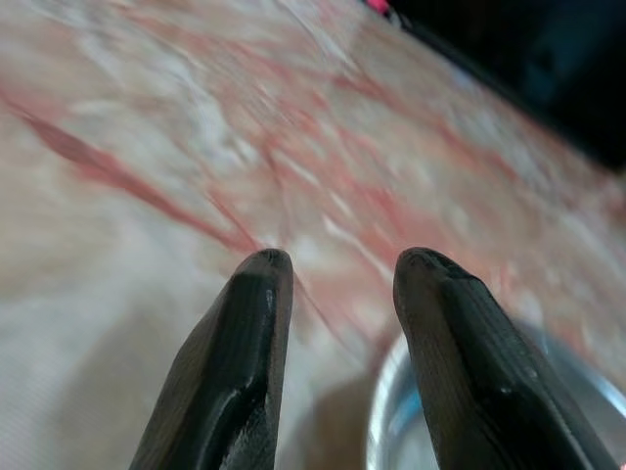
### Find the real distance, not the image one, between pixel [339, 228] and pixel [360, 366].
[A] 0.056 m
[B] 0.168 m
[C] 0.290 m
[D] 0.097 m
[D] 0.097 m

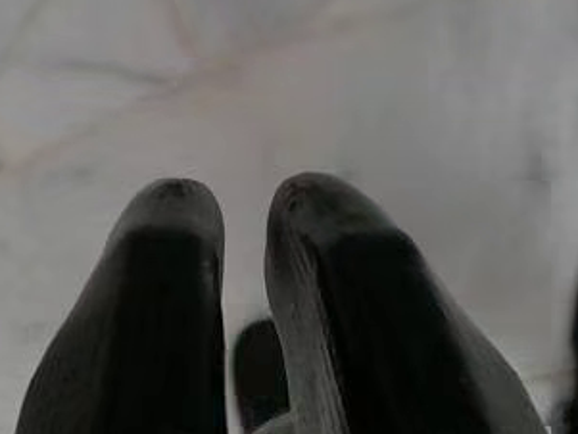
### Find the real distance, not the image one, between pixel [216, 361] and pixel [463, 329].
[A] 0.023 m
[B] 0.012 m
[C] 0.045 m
[A] 0.023 m

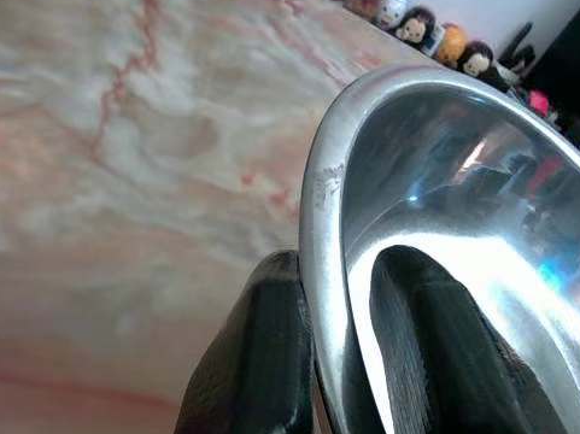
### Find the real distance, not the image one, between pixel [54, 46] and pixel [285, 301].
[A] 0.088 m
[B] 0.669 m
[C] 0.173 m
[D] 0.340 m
[D] 0.340 m

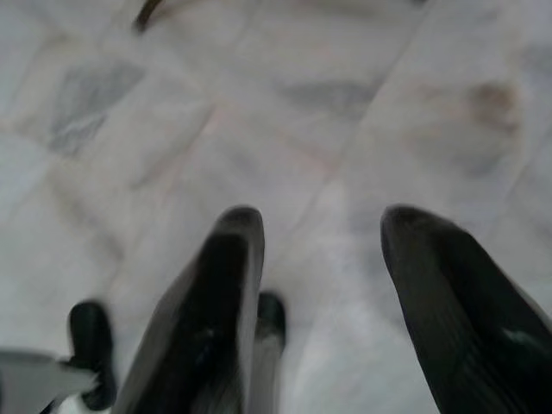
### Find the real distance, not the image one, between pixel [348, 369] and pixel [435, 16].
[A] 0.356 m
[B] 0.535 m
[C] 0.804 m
[C] 0.804 m

